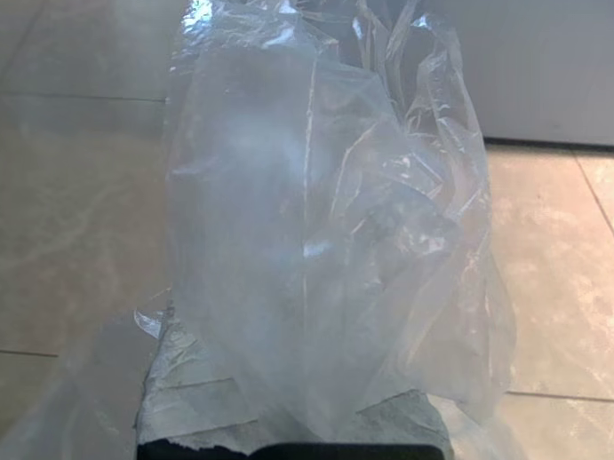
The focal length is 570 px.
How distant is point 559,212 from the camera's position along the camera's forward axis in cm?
111.6

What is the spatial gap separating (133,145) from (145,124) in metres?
0.064

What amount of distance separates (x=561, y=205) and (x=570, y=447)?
466 millimetres

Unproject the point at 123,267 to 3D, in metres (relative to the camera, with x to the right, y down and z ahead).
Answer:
(-0.295, 0.061, 0.894)

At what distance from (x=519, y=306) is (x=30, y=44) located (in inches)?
45.98

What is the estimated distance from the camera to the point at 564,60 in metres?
1.084

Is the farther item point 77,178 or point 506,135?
point 506,135

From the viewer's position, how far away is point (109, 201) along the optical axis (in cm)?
98.2

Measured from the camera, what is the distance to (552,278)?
3.309ft

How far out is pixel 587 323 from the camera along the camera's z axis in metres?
0.959

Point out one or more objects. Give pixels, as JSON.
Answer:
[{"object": "trash bag", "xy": [323, 195]}]

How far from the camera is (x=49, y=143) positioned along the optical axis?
3.470 ft

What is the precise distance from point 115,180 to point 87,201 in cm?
6.8

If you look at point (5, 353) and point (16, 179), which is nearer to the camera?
point (5, 353)

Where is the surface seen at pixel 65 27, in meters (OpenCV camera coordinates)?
(-0.600, -0.507, 1.334)

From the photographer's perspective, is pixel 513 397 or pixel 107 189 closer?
pixel 513 397

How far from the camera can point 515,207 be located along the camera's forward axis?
1.112 meters

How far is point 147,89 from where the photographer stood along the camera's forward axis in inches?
47.58
